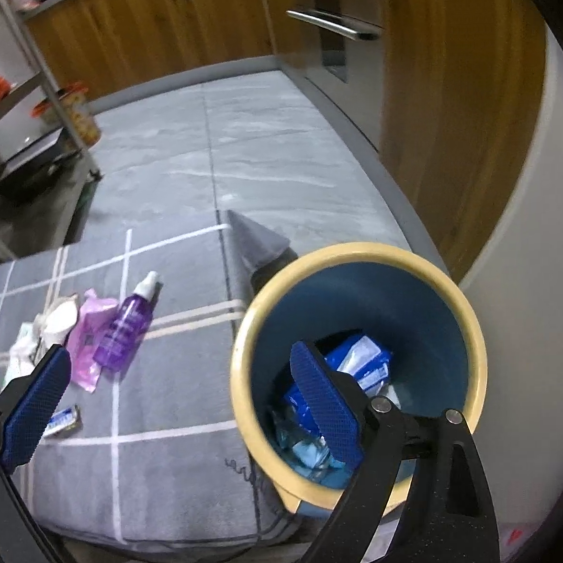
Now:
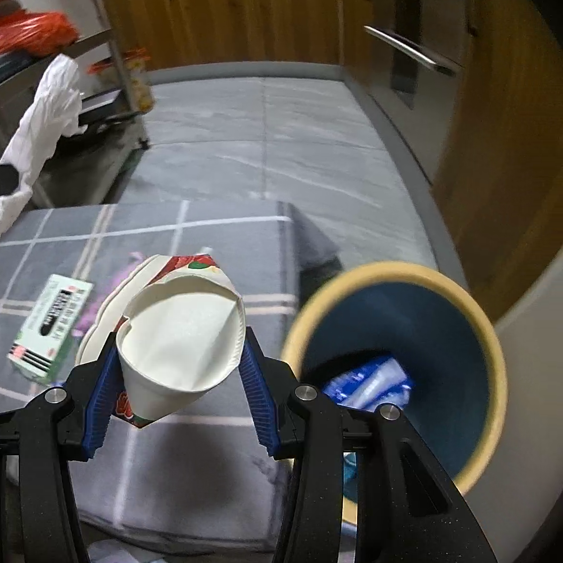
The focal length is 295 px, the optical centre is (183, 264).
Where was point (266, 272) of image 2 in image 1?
[211, 283]
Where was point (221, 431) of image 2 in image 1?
[193, 440]
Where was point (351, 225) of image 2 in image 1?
[307, 211]
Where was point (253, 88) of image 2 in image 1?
[193, 96]
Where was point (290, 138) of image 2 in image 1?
[235, 138]
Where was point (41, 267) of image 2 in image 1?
[13, 318]
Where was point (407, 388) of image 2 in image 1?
[385, 361]
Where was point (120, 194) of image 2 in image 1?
[81, 230]
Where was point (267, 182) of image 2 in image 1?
[217, 188]
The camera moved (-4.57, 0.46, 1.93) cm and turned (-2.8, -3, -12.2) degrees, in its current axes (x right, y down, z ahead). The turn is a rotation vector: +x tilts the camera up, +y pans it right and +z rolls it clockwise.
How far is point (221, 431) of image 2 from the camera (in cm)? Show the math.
Match in image 1: (193, 440)
Lens distortion: too large to triangulate
Depth by eye ≈ 22.5 cm
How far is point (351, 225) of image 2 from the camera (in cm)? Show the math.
Match in image 1: (307, 211)
Lens distortion: too large to triangulate
Depth by eye ≈ 61.7 cm
